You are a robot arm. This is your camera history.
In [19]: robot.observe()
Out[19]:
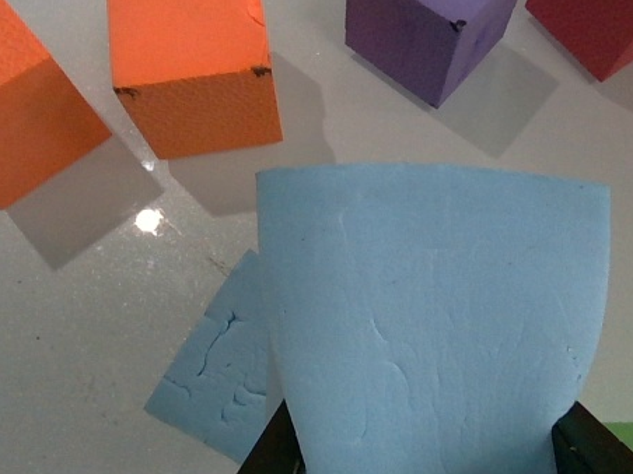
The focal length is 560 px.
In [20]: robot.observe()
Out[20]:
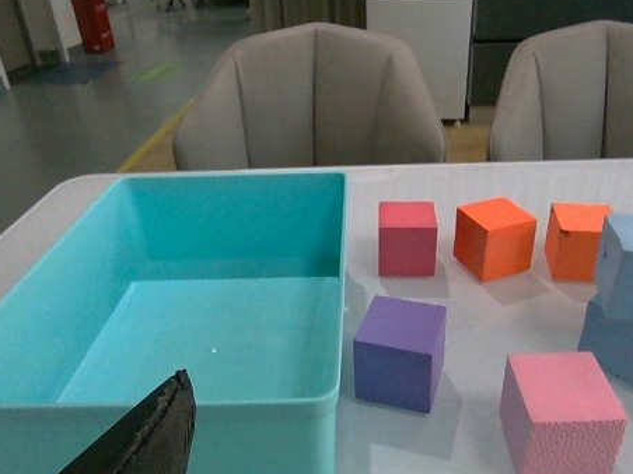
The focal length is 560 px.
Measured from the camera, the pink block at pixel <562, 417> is 322 mm away.
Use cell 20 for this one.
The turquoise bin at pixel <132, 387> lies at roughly 459 mm from the camera.
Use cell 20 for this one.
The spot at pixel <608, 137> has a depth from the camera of 1016 mm.
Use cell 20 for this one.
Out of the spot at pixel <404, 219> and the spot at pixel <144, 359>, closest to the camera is the spot at pixel <144, 359>.
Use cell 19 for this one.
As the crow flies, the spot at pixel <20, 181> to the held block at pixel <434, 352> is 232 mm.
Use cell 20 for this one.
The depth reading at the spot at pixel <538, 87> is 995 mm.
